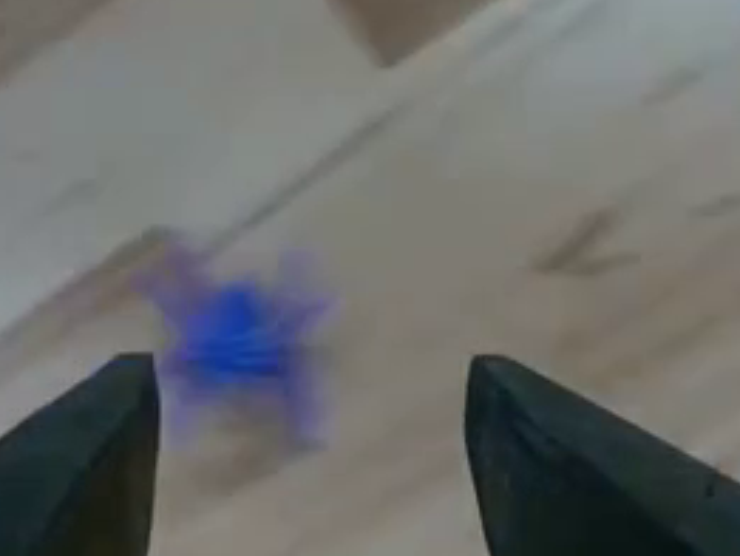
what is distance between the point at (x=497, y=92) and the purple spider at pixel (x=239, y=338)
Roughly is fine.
Roughly 54 millimetres.
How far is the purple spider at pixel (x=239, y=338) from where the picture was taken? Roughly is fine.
146 millimetres.
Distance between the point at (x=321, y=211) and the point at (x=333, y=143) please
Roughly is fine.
Straight line: 11 millimetres.
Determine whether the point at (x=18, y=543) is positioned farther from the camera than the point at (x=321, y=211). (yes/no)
No.
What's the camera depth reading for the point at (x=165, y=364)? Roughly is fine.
It's roughly 146 millimetres from the lens.
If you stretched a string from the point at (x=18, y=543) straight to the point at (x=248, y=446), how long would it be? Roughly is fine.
Straight line: 90 millimetres.
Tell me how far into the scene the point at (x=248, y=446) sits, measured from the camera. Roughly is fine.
Close to 149 millimetres.
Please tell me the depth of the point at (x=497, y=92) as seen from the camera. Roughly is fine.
138 millimetres or so.
